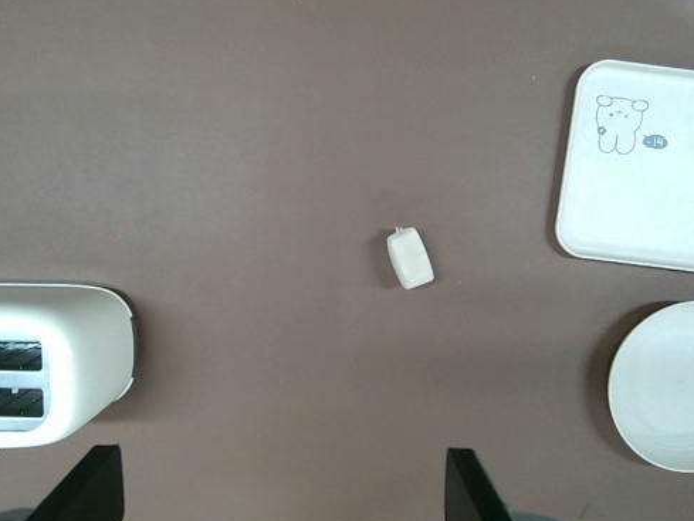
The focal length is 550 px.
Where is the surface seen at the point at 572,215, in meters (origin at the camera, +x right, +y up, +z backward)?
(0.255, 0.051, -0.637)

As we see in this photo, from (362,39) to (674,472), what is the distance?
62.4 centimetres

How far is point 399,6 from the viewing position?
61.8 centimetres

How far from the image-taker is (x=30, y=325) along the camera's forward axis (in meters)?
0.468

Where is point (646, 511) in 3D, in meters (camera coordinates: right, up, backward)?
(0.359, -0.302, -0.667)

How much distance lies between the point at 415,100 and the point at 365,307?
0.240 m

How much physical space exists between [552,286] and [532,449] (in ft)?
0.638

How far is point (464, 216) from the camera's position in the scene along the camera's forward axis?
2.084ft

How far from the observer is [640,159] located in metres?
0.637

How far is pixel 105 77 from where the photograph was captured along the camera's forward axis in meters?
0.601

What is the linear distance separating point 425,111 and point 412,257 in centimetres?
17.0

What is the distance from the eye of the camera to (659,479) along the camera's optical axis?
66.6 cm

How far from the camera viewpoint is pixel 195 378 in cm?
62.4

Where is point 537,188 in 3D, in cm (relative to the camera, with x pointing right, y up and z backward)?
(21.5, 8.2, -63.9)

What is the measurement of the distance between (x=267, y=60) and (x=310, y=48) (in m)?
0.049

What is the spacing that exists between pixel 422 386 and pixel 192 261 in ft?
0.989

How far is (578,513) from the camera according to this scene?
0.662 metres

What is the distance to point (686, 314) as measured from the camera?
0.647 metres
